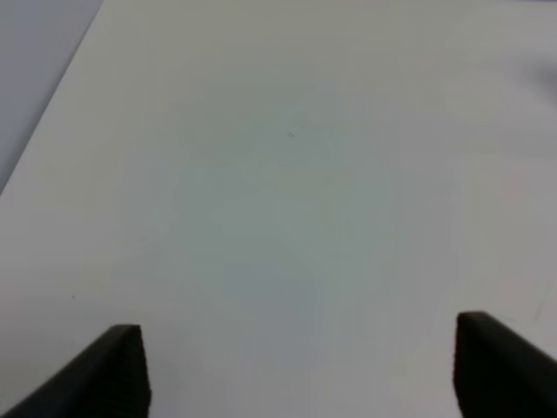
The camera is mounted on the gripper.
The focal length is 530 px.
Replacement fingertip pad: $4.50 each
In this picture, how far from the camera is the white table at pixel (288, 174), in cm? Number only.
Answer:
40.8
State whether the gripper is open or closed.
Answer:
open
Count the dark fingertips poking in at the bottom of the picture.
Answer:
two
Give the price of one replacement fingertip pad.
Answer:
$4.50
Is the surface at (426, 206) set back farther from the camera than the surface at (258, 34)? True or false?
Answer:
false
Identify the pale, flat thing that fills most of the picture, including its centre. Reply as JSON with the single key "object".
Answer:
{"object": "white table"}
